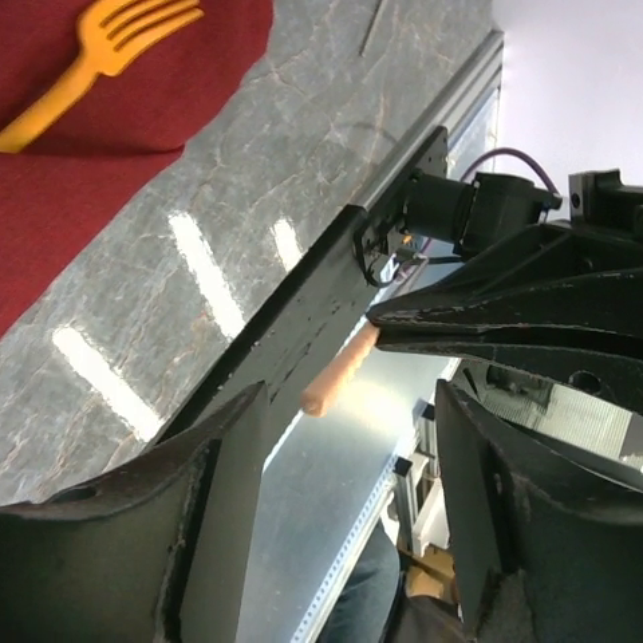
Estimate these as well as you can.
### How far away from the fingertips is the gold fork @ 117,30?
Distance is 16.2 centimeters.

